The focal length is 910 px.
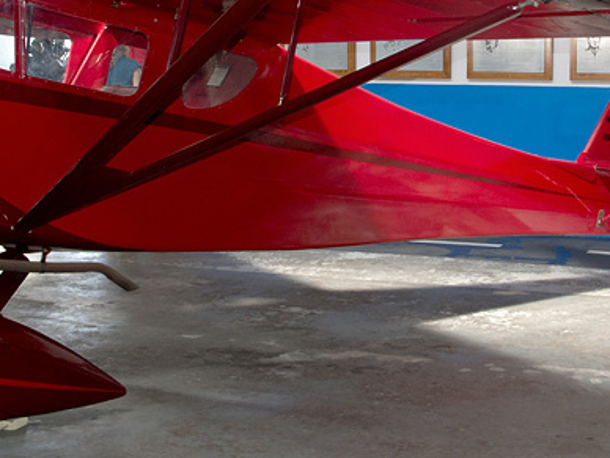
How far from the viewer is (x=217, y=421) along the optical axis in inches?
155

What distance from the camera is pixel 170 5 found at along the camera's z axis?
444 cm

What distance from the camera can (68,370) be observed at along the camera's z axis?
357cm

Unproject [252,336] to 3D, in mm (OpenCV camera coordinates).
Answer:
(-270, 571, 5200)

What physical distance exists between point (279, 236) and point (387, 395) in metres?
1.04

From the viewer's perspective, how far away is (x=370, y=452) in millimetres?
3538

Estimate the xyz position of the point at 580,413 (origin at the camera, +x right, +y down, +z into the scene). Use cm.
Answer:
(117, 77, 385)

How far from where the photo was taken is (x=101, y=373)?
361cm

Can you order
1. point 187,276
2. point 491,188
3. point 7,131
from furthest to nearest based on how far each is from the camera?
point 187,276, point 491,188, point 7,131

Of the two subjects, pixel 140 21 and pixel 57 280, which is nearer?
pixel 140 21

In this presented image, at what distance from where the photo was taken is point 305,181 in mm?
4762

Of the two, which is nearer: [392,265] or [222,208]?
[222,208]

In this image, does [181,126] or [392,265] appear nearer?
[181,126]

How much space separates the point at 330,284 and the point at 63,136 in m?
2.85

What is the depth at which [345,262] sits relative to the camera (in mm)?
7316

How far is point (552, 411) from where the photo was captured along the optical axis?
153 inches

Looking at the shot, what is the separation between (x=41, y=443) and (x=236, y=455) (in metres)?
0.79

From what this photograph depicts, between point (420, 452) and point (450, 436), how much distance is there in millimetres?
203

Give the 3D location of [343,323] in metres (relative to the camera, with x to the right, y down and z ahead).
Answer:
(0.24, 0.54, 5.42)

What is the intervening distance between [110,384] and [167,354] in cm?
129

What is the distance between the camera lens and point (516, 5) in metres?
3.63

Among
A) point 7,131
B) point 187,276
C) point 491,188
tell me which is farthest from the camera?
point 187,276

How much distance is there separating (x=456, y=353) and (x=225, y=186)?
1.46m
